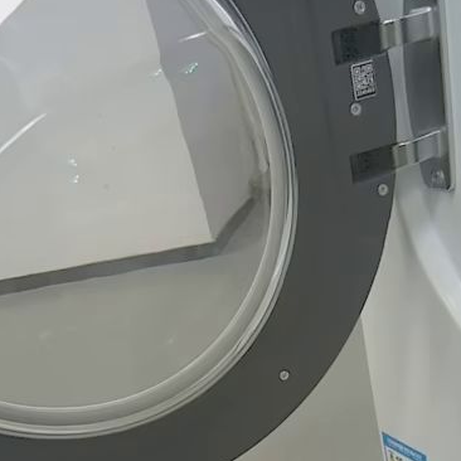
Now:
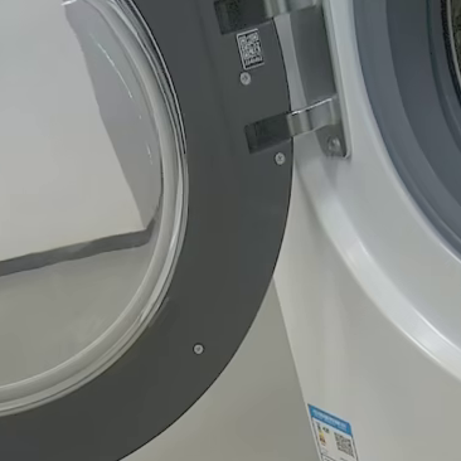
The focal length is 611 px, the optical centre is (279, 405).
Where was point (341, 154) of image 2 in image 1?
[445, 186]
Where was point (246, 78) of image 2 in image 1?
[356, 109]
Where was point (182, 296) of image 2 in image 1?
[274, 322]
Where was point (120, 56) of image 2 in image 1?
[237, 84]
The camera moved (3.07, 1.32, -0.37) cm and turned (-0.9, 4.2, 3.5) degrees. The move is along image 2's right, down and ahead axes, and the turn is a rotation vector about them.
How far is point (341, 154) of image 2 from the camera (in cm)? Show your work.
Match in image 1: (445, 186)
Lens distortion: small
Corrected for the turn = (445, 186) rotated by (0.9, -4.2, -3.5) degrees = (385, 170)
Disparity in x = 385 - 341 = 44 px
Pixels from centre = 385 - 279 = 106 px
Depth = (focal length · move right - pixels from centre · move ahead) / disparity = (611 · 3.07 - 106 · (-0.37)) / 44 = (1875.77 - (-39.22)) / 44 = 1914.99 / 44 = 43.5 cm
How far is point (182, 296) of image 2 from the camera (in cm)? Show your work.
Match in image 1: (274, 322)
Lens distortion: small
Corrected for the turn = (274, 322) rotated by (0.9, -4.2, -3.5) degrees = (224, 314)
Disparity in x = 224 - 182 = 42 px
Pixels from centre = 224 - 279 = -55 px
Depth = (focal length · move right - pixels from centre · move ahead) / disparity = (611 · 3.07 - (-55) · (-0.37)) / 42 = (1875.77 - 20.35) / 42 = 1855.42 / 42 = 44.2 cm
